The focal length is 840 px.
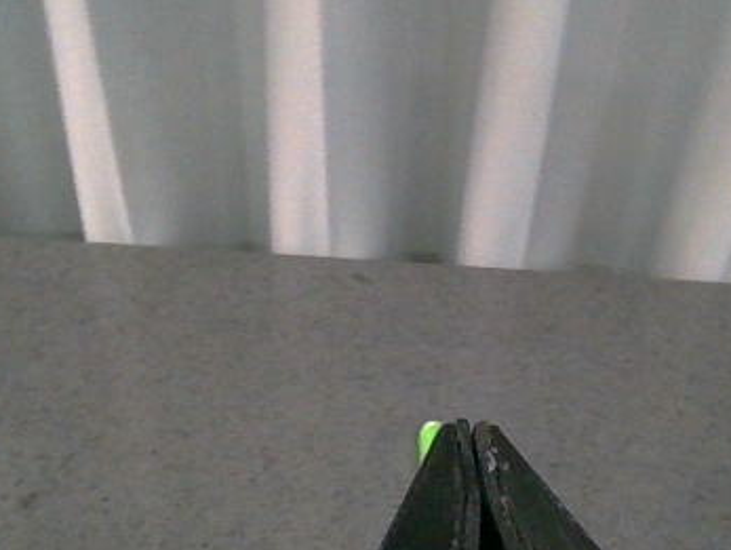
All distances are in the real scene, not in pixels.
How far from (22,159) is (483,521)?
2.187 ft

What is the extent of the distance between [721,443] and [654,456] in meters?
0.046

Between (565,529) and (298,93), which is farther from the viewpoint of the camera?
(298,93)

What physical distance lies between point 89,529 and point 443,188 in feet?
1.177

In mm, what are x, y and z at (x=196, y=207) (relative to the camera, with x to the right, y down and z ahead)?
(-135, -54, 679)

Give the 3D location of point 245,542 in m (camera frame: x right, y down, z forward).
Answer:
(-0.060, 0.135, 0.423)

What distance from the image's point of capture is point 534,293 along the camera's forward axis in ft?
2.074

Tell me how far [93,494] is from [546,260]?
0.376 meters

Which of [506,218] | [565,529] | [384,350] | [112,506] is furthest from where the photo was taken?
[506,218]

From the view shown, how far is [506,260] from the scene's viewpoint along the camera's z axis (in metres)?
0.648

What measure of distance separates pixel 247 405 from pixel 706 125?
1.252 feet

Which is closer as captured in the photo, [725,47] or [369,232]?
[725,47]

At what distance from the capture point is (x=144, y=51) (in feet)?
1.923

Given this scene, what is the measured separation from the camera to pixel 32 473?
0.459 metres

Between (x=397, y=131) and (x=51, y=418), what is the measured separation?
30.5cm

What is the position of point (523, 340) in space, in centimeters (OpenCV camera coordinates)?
(11.0, 4.5, 58.1)

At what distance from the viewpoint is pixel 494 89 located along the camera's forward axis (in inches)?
22.46

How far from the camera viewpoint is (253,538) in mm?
425

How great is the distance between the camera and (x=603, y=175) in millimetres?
633

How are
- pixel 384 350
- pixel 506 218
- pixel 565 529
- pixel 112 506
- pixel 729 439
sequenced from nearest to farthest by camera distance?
pixel 565 529, pixel 112 506, pixel 729 439, pixel 384 350, pixel 506 218

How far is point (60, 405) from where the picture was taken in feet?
1.662

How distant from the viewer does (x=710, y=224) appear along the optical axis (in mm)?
632

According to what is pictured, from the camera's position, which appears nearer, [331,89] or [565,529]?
[565,529]
